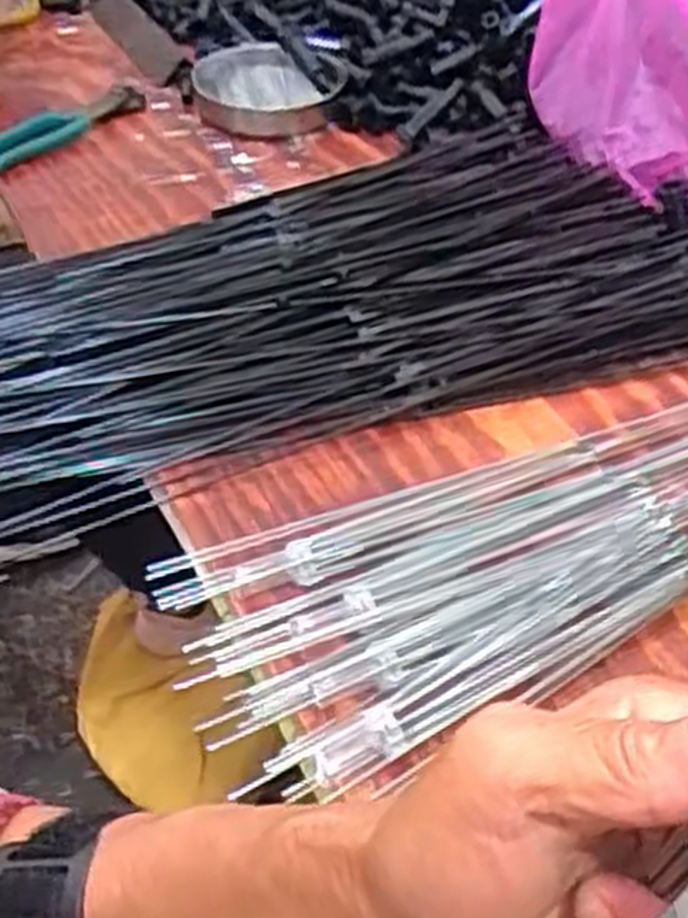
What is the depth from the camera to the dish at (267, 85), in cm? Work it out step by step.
Edge pixels: (190, 91), (326, 92)
True size across the view ≈ 11.6 cm
Size in the image = √((326 - 190)² + (92 - 91)²) = 136 px
Focal length ≈ 1100 px
Depth = focal length × true size / size in the image = 1100 × 11.6 / 136 = 93.8 cm
